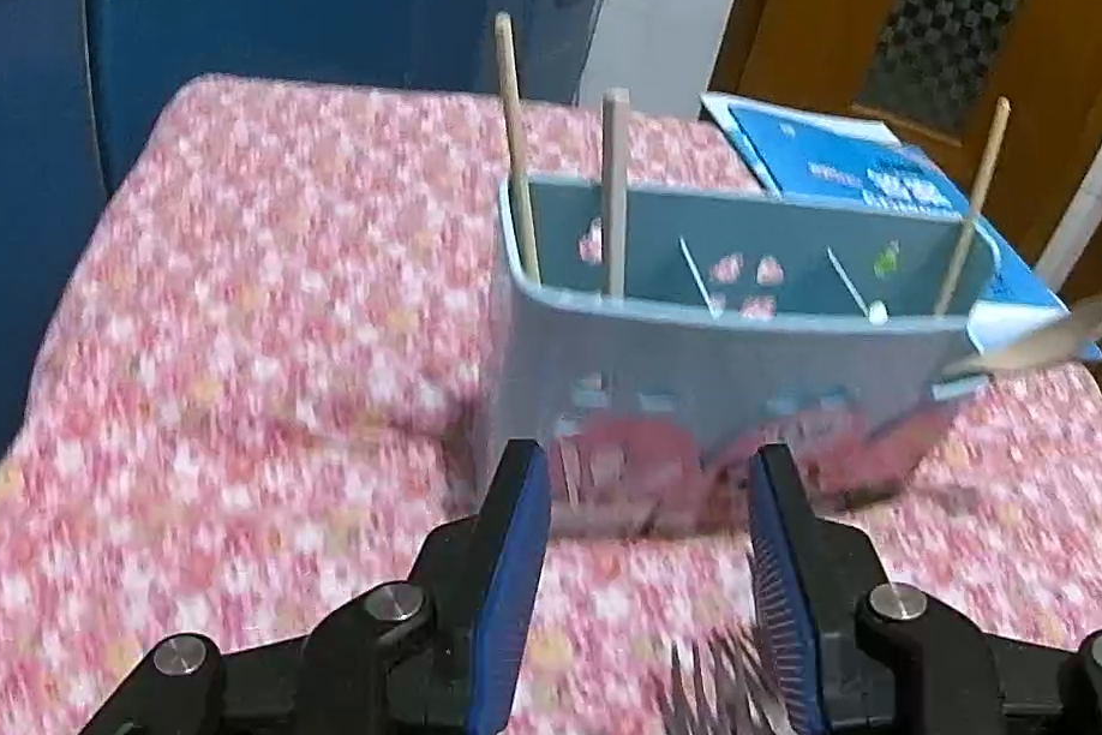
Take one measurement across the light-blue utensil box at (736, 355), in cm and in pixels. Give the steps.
Physical size: about 12.3 cm
Opposite edges: (723, 525), (749, 193)
Size in the image = sqrt((749 - 723)^2 + (525 - 193)^2) = 333 px
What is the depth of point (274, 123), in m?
0.411
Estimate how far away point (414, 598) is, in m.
0.076
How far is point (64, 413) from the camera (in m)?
0.212
